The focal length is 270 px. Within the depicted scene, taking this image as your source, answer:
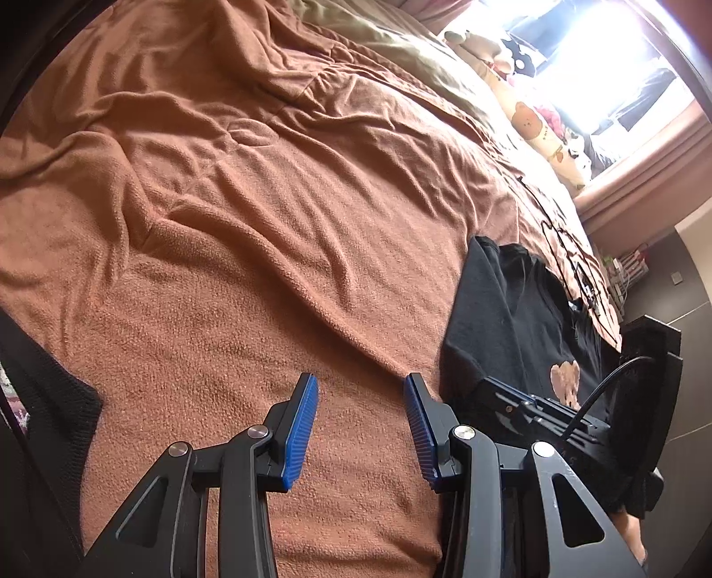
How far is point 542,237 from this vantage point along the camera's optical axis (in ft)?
1.38

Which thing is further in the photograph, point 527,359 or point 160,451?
point 527,359

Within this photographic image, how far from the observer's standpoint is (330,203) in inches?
9.04

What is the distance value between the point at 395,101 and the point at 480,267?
10.85 inches

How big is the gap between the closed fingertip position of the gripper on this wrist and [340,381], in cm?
4.0

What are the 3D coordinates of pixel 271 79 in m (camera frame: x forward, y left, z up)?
(0.218, 0.098, 0.258)

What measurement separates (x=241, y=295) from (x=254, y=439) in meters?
0.11

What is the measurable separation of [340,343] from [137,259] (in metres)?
0.15

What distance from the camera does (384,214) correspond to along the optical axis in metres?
0.26

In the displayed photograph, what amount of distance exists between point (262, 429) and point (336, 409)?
3.61 inches

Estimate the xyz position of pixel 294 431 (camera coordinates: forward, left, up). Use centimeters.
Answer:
(7.4, 1.9, -3.7)

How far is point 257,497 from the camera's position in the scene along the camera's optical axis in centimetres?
4.9

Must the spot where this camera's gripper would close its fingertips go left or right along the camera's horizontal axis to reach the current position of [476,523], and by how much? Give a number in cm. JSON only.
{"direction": "right", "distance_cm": 2.6}

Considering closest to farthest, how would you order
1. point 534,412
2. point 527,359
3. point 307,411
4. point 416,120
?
point 307,411 → point 534,412 → point 527,359 → point 416,120

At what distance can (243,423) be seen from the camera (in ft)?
0.42

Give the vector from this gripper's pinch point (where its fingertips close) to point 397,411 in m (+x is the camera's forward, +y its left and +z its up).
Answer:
(0.046, -0.027, -0.036)

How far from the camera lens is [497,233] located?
13.90 inches

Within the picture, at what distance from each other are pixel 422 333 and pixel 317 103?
0.29 meters

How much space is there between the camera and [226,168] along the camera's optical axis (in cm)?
18.9

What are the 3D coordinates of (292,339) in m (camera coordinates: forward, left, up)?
(0.163, 0.040, -0.019)

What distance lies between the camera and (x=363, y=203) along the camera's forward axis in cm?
25.2

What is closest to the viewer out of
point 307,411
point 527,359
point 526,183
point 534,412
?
point 307,411

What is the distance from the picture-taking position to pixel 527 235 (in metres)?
0.39

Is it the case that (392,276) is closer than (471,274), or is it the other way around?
(392,276)

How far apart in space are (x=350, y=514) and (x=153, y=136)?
0.33 metres

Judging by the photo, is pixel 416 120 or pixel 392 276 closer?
pixel 392 276

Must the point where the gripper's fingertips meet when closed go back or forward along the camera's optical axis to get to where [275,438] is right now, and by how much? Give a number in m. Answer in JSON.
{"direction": "back", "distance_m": 0.061}
